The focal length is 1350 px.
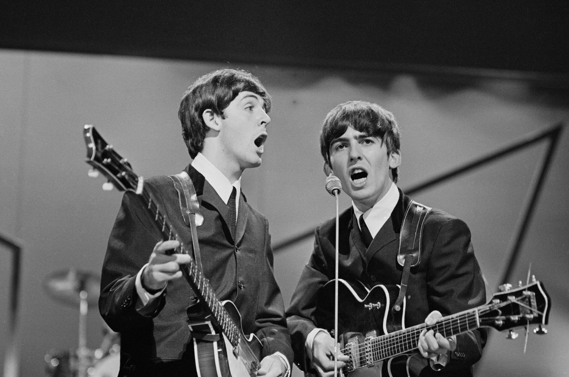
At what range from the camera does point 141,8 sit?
9.91 m

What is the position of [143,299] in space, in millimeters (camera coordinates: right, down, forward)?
(-482, 378, 4616)

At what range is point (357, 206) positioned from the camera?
6697 millimetres

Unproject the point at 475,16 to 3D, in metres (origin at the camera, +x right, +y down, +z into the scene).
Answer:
(1.45, -1.30, 10.24)

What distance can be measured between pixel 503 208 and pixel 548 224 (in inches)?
14.6

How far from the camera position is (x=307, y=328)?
20.9ft

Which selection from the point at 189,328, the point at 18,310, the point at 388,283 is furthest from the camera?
the point at 18,310

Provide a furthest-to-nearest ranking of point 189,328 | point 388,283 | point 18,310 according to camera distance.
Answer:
point 18,310 → point 388,283 → point 189,328

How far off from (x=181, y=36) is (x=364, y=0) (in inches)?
55.3

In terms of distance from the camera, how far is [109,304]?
4.80 meters

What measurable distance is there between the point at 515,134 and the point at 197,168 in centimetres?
522

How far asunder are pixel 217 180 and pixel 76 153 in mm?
4763

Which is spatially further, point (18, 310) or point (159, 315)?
point (18, 310)

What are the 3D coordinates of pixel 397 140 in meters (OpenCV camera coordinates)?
(0.58, -0.25, 6.96)

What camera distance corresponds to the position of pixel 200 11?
988cm

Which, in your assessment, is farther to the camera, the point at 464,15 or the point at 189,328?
the point at 464,15

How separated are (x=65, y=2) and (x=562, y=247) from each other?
4181mm

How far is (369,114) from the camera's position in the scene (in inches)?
267

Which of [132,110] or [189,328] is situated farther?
[132,110]

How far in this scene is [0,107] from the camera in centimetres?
1023

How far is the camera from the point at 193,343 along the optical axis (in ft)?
15.8

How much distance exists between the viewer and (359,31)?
1016 centimetres

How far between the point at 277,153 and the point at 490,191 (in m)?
1.69
